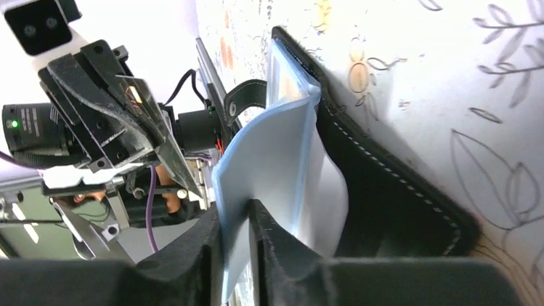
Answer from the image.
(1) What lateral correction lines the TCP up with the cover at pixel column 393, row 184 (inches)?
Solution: 1.9 in right.
